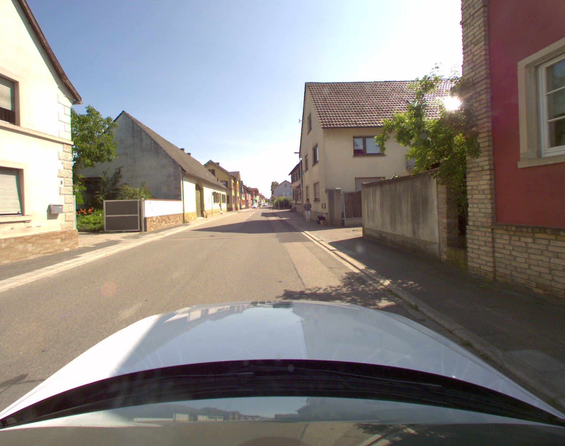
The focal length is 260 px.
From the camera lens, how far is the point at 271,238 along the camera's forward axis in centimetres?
1134

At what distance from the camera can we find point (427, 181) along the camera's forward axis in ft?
20.7

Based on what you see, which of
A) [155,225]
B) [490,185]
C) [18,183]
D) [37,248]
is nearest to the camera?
[490,185]

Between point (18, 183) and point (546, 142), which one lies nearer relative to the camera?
point (546, 142)

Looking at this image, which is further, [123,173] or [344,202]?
[123,173]

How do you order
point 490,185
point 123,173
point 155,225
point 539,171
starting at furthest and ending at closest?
1. point 123,173
2. point 155,225
3. point 490,185
4. point 539,171

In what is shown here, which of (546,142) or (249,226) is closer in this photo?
(546,142)

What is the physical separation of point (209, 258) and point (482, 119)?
672 centimetres

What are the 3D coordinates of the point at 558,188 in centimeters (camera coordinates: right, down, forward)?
(364, -47, 365)

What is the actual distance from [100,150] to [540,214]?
22133mm

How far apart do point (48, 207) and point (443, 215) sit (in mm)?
11691

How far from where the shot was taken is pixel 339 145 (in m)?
16.2

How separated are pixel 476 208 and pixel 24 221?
38.4 ft

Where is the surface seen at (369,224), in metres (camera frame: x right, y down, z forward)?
(3.12, 0.02, 9.73)

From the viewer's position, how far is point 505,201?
440cm

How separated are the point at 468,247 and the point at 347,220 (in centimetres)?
919

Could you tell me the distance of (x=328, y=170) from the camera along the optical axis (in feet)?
53.3

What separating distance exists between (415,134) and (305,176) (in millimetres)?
18312

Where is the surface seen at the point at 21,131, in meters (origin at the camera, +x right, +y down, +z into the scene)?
(-7.98, -2.76, 7.29)

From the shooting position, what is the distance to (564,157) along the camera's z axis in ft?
11.5

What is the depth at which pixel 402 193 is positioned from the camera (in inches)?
291

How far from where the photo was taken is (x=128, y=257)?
7.98 meters

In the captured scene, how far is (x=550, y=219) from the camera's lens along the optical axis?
379cm
